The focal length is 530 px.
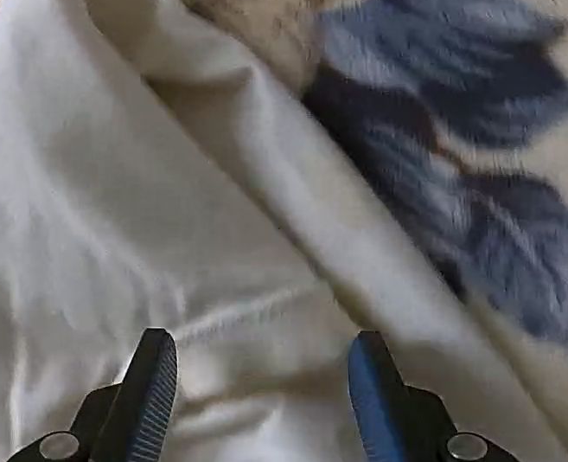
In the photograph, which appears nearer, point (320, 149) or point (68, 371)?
point (320, 149)

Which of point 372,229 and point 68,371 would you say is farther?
point 68,371

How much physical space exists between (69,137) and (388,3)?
0.087m

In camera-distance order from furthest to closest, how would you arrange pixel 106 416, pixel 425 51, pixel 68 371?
pixel 68 371 → pixel 425 51 → pixel 106 416

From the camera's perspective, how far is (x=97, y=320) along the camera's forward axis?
146 millimetres

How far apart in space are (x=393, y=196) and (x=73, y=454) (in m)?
0.093

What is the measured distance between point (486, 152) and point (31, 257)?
5.08 inches

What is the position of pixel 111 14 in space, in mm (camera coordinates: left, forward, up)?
(48, 132, 60)

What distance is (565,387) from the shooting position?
0.123 metres

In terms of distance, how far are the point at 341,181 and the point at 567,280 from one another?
6.1 centimetres

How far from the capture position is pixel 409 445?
0.261 ft

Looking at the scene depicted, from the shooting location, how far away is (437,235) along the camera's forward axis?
127mm

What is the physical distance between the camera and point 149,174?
13.1 centimetres

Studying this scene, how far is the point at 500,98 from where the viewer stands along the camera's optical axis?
0.111 m

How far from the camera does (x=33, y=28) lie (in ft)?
0.405

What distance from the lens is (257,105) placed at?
0.427 feet

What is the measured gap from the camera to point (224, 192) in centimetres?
13.2

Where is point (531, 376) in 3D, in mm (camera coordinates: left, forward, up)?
(-66, 127, -39)

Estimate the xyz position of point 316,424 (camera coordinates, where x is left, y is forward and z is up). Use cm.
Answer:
(-0.9, 14.0, -5.3)

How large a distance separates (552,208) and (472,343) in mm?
39

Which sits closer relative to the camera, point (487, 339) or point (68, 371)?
point (487, 339)

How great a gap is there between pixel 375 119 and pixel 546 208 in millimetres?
47

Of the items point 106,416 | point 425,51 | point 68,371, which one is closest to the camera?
point 106,416
